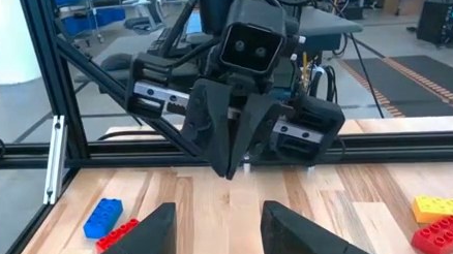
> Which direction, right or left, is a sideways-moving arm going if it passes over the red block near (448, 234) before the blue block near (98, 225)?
left
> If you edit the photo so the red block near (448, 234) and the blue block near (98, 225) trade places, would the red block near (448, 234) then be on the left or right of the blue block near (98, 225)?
left
